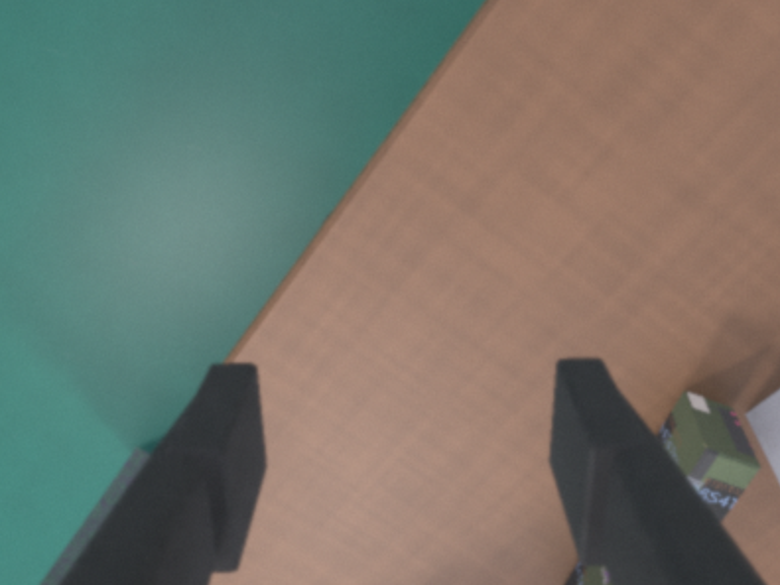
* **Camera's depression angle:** 62 deg
